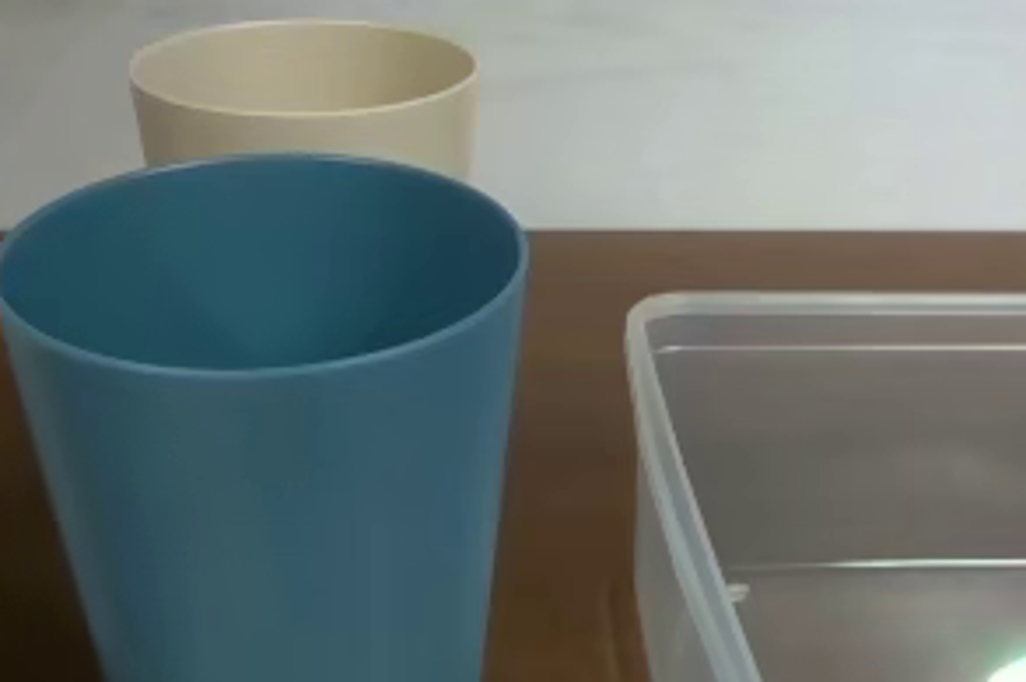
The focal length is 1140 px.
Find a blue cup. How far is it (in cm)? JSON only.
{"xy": [260, 302], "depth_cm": 24.7}
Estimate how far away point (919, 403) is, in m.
0.35
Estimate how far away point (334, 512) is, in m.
0.18
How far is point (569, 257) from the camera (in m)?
0.61
